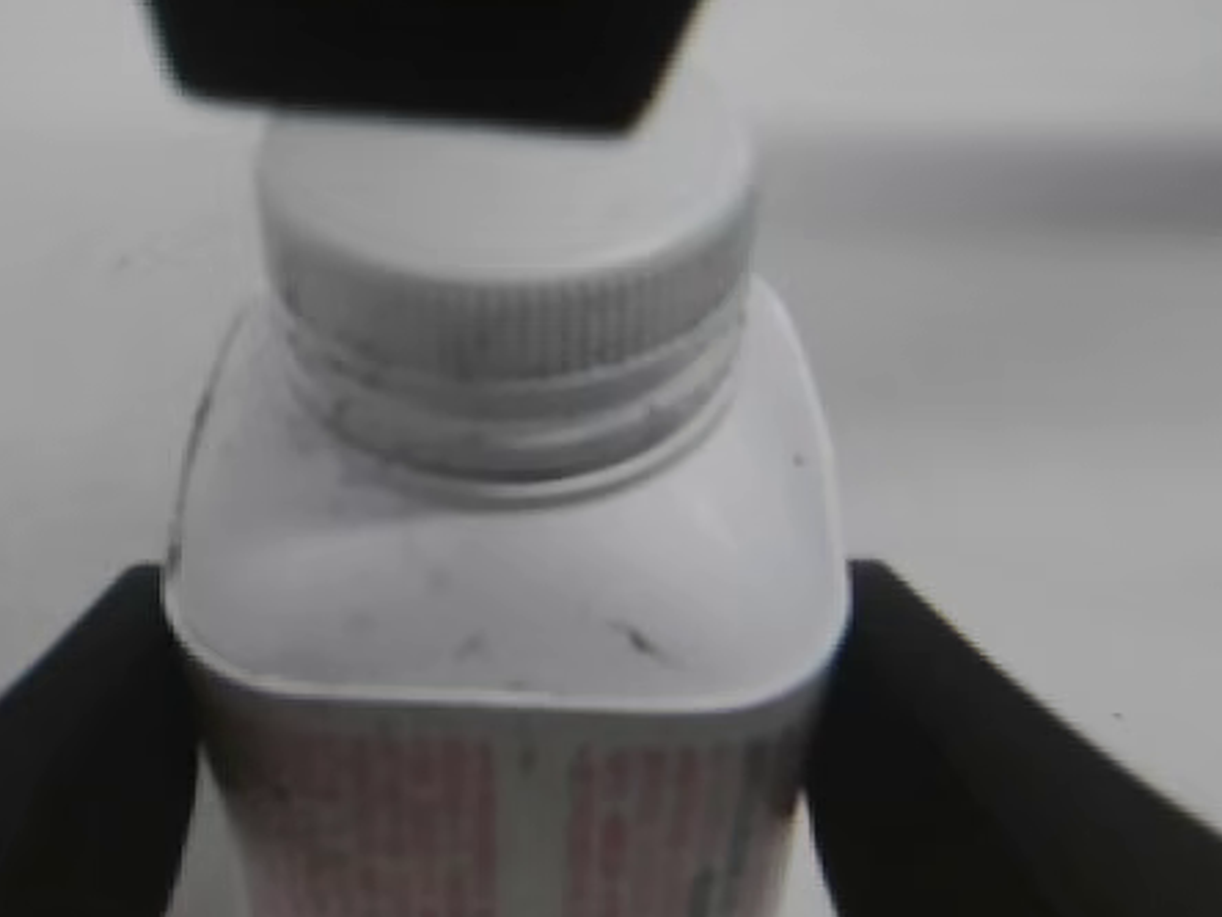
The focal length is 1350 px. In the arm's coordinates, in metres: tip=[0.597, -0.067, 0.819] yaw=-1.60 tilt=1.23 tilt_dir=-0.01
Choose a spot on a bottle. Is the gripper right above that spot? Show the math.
Bottle: pixel (502, 827)
Where the gripper would land: (499, 629)
Error right in the image ≈ 0.001 m
Error up in the image ≈ -0.020 m
Image right, in the arm's axes = (cos(yaw), sin(yaw)) = (cos(-1.60), sin(-1.60)) = (-0.029, -1.000)
Image up, in the arm's axes = (-sin(yaw), cos(yaw)) = (1.000, -0.029)
Move = error right * image right + error up * image up = 0.001 * (-0.029, -1.000) + (-0.020) * (1.000, -0.029) = (-0.020, 0.000) m
New position = tip + move = (0.597, -0.067) + (-0.020, 0.000) = (0.577, -0.067) m
Length of the move = sqrt((-0.020)^2 + 0.000^2) = 0.02000 m
Lined up (within 0.02 m)? 0.02000 >= 0.02, so no
